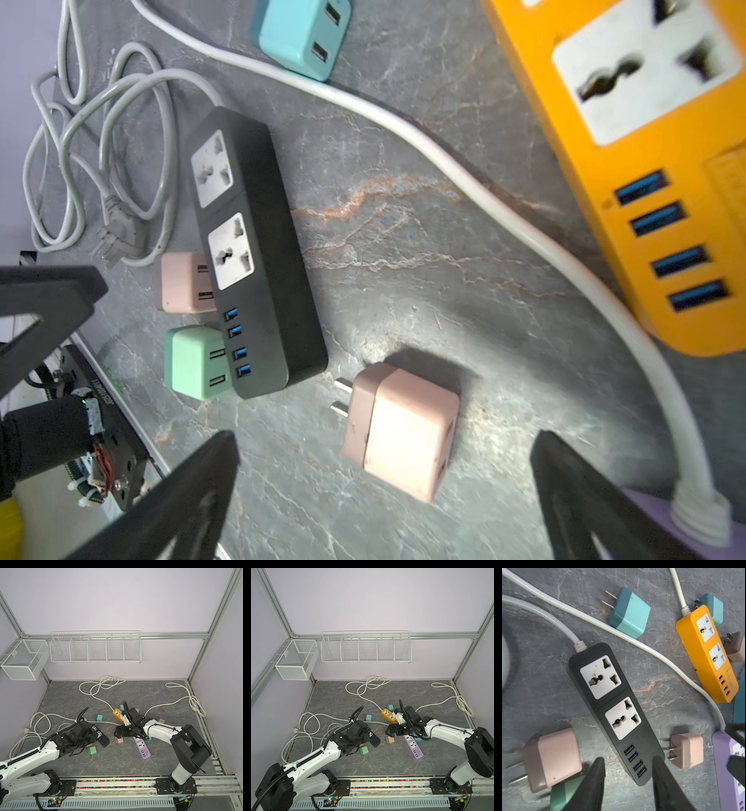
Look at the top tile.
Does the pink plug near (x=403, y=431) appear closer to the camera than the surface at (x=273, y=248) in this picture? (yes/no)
yes
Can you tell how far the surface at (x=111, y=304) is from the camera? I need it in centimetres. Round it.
about 34 centimetres
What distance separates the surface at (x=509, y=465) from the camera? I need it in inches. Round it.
about 5 inches
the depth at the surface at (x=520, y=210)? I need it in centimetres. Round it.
about 13 centimetres
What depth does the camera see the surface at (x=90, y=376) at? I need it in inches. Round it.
about 14 inches
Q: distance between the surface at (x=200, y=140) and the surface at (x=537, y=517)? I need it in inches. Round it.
about 10 inches
